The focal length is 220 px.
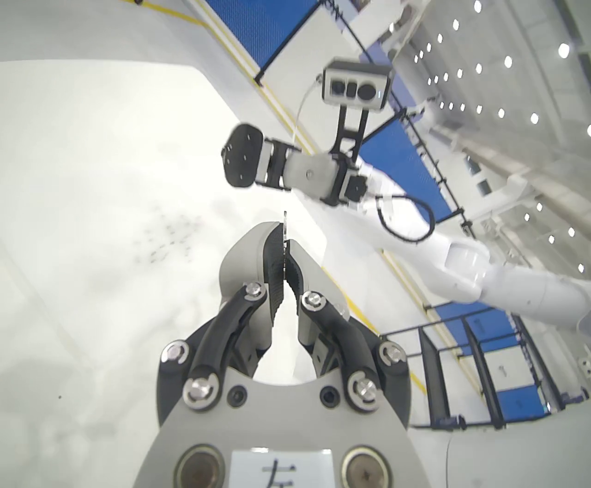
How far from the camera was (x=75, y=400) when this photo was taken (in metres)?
0.17

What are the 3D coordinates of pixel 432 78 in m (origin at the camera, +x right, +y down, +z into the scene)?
(3.277, -3.743, 4.700)

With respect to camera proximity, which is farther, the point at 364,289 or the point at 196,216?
the point at 364,289

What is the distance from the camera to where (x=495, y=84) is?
12.497 ft

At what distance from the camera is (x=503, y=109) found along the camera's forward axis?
403.0 cm

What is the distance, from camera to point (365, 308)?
2331mm

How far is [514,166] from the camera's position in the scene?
377.0 centimetres

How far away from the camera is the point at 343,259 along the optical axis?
2.40 metres

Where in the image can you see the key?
(284, 225)

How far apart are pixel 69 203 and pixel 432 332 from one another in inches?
161.10

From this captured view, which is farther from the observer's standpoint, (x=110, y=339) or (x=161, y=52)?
(x=161, y=52)

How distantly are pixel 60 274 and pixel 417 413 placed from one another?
9.528 feet

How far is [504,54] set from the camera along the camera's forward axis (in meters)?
3.24

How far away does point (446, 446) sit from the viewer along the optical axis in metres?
0.33

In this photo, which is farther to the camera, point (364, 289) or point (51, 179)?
point (364, 289)

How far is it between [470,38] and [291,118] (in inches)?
155.76

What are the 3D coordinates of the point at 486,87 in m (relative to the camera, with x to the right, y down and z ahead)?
(3.997, -3.142, 4.039)

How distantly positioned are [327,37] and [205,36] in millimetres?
1310
